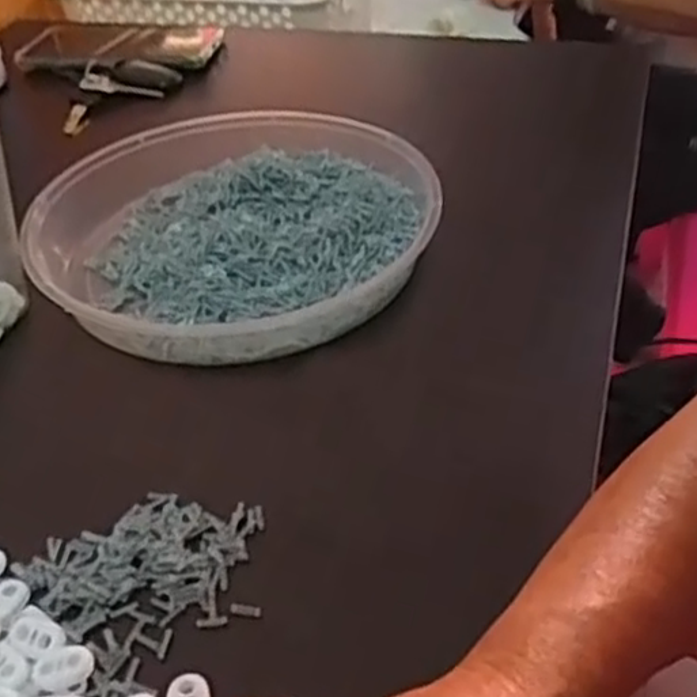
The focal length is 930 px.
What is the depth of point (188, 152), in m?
0.515
